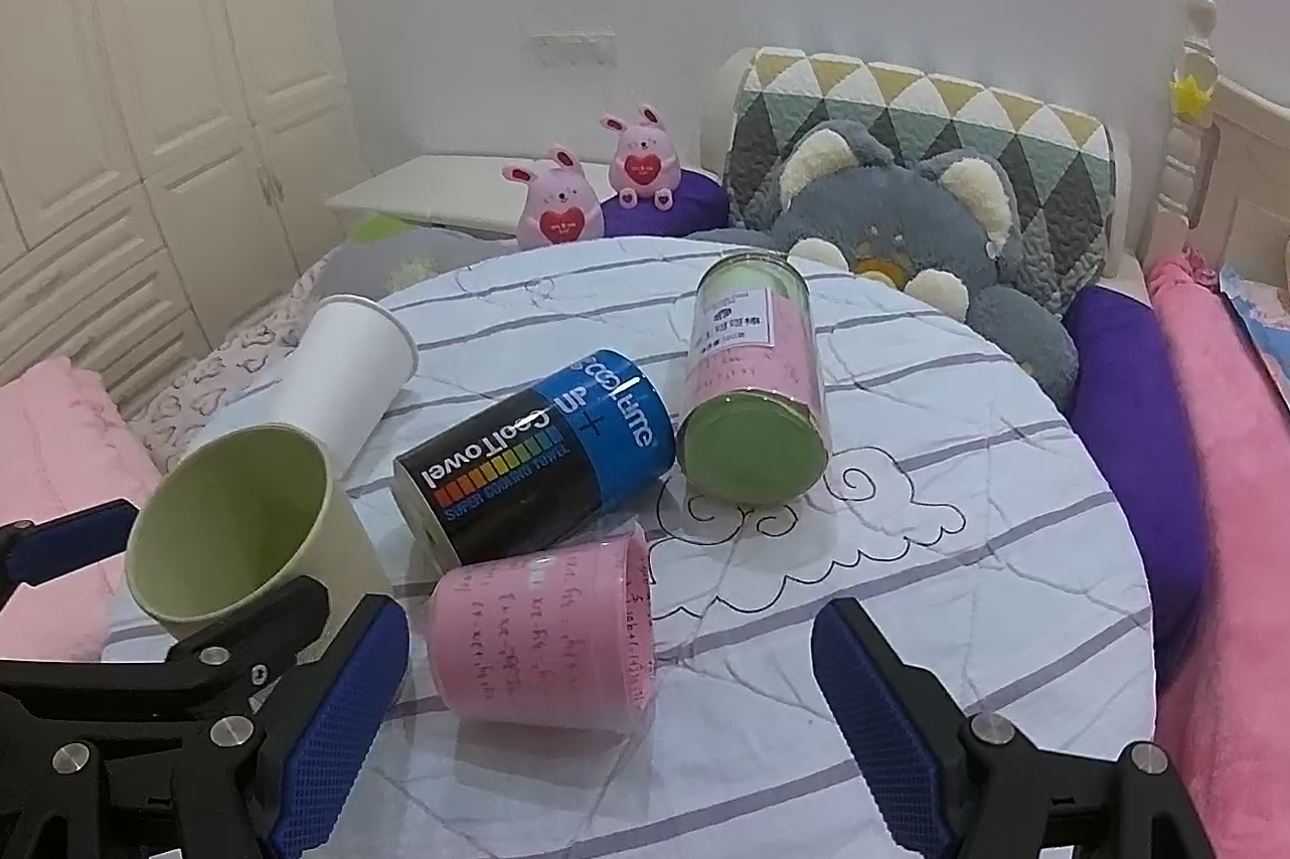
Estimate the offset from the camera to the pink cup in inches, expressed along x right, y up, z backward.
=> -0.7, -2.3, -7.0
